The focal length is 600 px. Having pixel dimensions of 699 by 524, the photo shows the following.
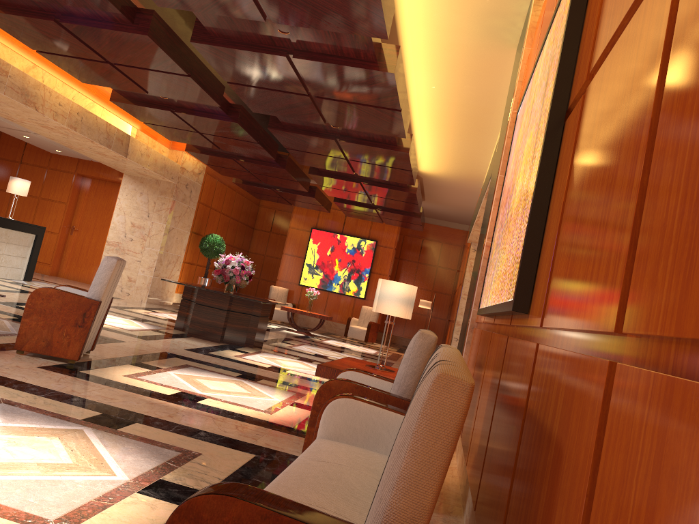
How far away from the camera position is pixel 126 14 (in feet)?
20.5

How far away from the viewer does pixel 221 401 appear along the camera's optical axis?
4.99 meters

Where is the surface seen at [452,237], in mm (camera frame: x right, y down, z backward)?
(3321, -23, -19421)

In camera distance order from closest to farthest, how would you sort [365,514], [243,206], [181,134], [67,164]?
1. [365,514]
2. [181,134]
3. [67,164]
4. [243,206]

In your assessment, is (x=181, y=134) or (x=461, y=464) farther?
(x=181, y=134)

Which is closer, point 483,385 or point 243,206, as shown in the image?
point 483,385

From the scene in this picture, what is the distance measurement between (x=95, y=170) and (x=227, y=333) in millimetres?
8394

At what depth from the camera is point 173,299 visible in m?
14.6

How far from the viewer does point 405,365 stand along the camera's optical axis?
3481mm

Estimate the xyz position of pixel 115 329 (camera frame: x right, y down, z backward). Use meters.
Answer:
(-3.10, 1.21, -7.98)

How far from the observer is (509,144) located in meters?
5.33

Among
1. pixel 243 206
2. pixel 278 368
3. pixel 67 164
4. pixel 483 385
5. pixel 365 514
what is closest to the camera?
pixel 365 514

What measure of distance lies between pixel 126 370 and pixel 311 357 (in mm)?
4725

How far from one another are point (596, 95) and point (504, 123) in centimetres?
445

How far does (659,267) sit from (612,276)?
0.25 meters

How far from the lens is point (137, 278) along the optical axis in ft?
44.0

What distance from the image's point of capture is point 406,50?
7.46m

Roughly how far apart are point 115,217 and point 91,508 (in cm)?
1212

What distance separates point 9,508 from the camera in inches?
90.1

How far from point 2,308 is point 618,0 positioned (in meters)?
7.95

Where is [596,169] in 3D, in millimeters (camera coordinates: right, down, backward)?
(607, -167, -1483)

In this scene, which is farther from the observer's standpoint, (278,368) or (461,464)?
(278,368)

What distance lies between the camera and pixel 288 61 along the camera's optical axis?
244 inches
